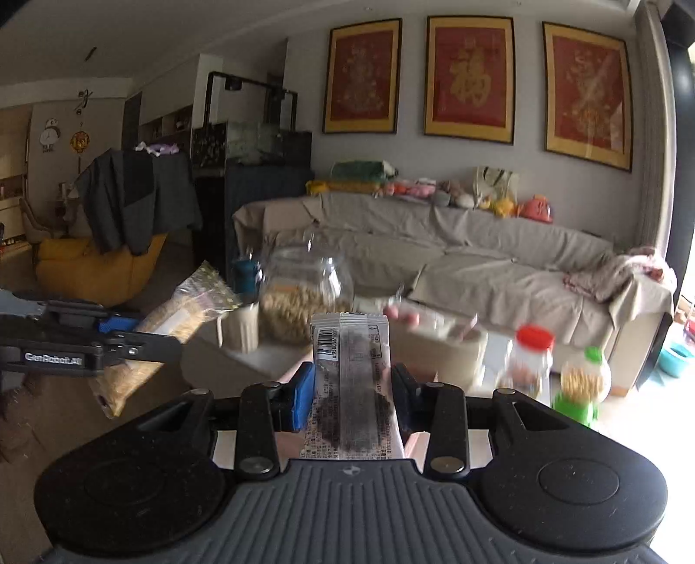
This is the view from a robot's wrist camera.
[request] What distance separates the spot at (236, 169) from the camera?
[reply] 2.02 m or so.
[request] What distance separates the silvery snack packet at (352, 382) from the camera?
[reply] 0.13 m or so.
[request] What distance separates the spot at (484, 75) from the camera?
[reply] 1.80 m or so.
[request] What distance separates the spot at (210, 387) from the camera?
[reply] 0.95 m or so.
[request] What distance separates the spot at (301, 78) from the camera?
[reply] 2.53 m or so.
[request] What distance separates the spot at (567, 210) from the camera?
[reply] 1.79 m or so.
